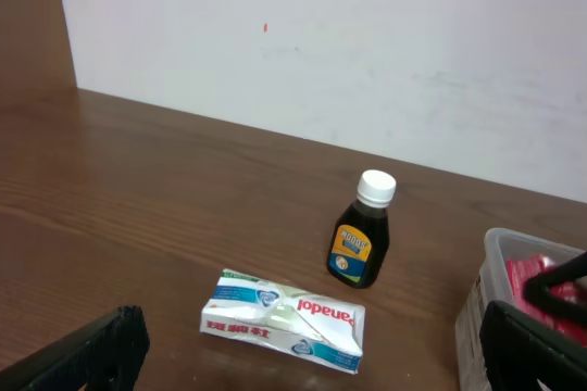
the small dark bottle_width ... 2 in
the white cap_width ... 1 in
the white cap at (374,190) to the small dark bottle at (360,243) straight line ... 2 in
